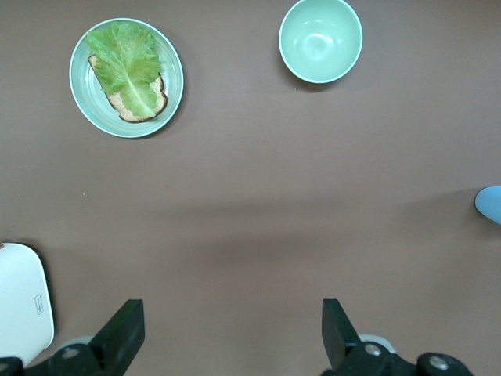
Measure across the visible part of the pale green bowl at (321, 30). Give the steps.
Real size ≈ 13.4 cm
Edge pixels: (279, 41), (362, 41)
Size in pixels = 362 − 279 = 83 px
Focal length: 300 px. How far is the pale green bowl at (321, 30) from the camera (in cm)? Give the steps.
Distance from the camera = focal length × real size / size in pixels = 300 × 13.4 / 83 = 48.4 cm
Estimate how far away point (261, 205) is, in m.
0.585
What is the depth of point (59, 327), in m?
0.634
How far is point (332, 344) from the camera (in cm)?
13.0
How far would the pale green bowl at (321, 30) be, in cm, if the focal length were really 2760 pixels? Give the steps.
Distance from the camera = focal length × real size / size in pixels = 2760 × 13.4 / 83 = 445.6 cm
